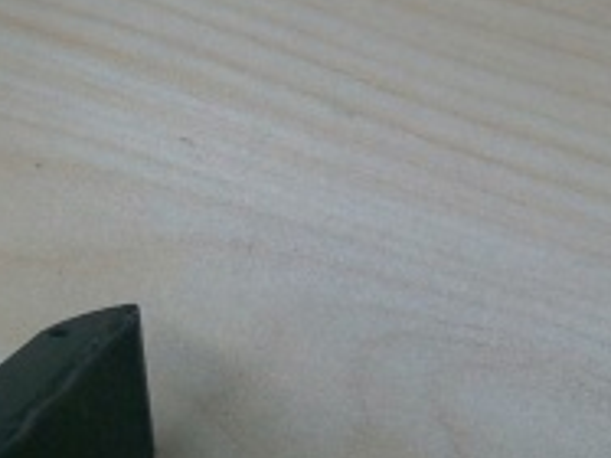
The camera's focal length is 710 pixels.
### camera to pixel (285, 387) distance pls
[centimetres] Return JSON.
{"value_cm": 10.5}

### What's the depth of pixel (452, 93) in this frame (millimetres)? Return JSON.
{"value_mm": 133}

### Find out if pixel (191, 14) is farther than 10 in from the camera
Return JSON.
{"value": false}

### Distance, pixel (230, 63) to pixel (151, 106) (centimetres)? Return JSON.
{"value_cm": 1.7}

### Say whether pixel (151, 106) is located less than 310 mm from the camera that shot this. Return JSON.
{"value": true}

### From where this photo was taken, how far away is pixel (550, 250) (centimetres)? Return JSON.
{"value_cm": 11.3}

